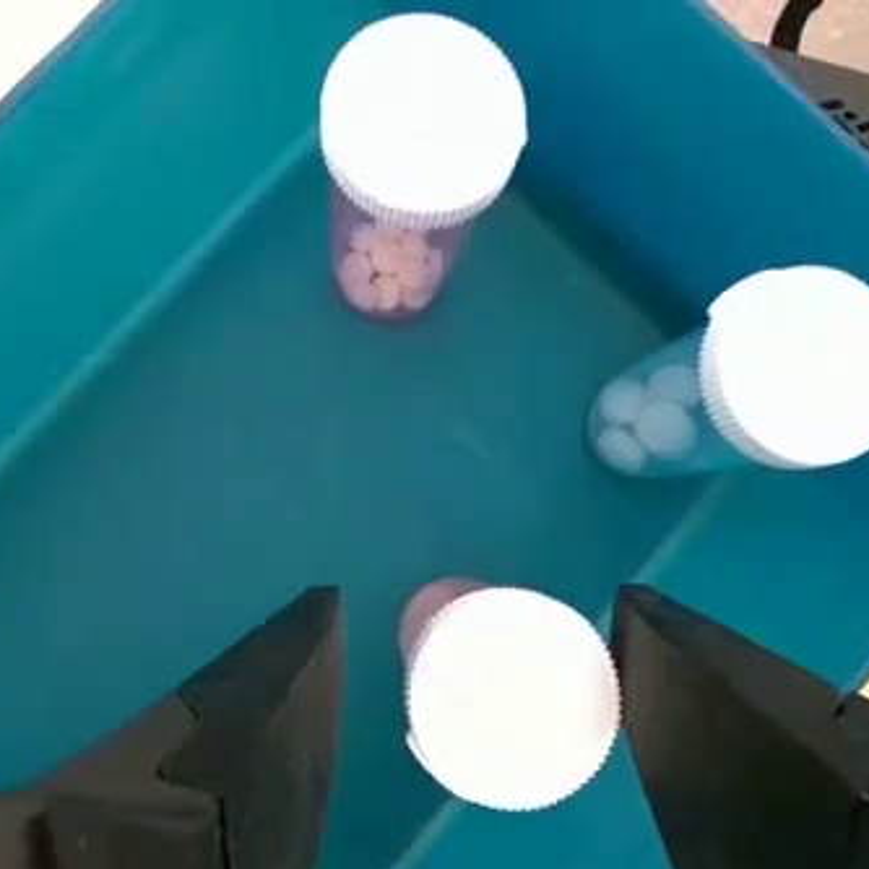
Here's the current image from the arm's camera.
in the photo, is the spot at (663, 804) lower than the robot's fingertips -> Yes.
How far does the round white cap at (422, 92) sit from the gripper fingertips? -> 67 millimetres from the fingertips.
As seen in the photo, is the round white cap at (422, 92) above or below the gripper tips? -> In the photo, the round white cap at (422, 92) is above the gripper tips.
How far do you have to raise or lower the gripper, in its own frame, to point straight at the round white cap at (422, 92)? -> Shift 63 millimetres up.
